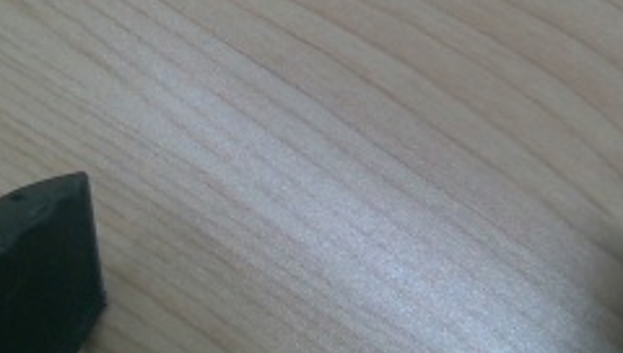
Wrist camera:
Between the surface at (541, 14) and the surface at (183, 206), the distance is 8.7 cm.
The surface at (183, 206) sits 10.5 cm from the camera.
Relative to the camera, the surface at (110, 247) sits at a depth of 10.2 cm.
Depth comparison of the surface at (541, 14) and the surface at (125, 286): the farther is the surface at (541, 14).
